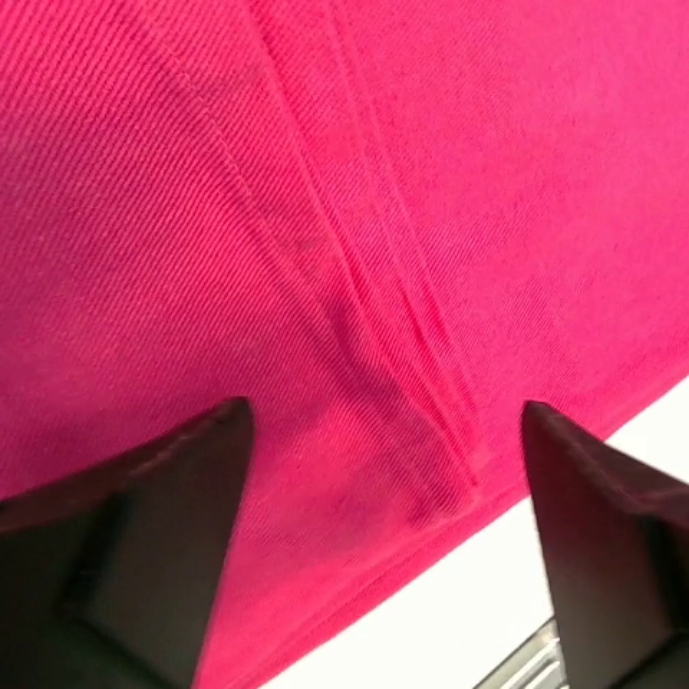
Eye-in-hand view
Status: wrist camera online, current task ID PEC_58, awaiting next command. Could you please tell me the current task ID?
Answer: PEC_58
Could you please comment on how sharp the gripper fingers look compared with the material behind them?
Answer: The gripper fingers look blurry, while the weave of the material behind them is fairly sharp.
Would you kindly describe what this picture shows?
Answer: A bright pink piece of fabric with a stitched seam lies on a white surface, with two dark gripper fingers in the foreground.
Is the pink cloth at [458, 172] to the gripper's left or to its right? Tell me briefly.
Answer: Right!
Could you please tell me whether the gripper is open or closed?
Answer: It is open.
